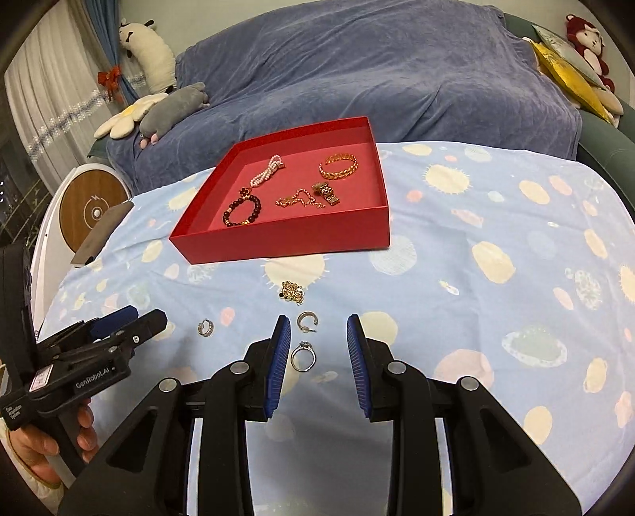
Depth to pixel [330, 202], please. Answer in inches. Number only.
11.3
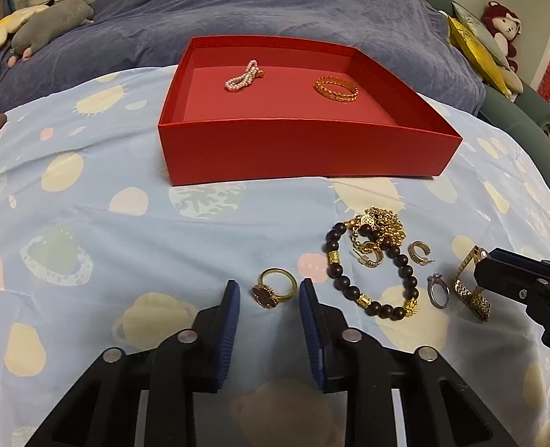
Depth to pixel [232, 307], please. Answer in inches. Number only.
4.0
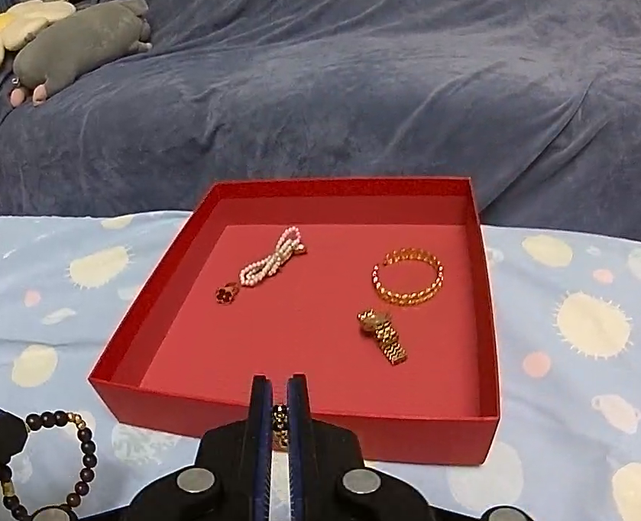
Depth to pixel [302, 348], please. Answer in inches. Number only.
13.1
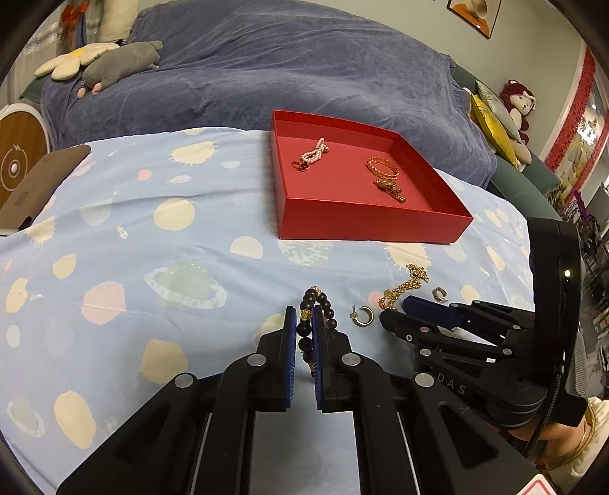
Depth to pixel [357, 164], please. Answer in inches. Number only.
14.0
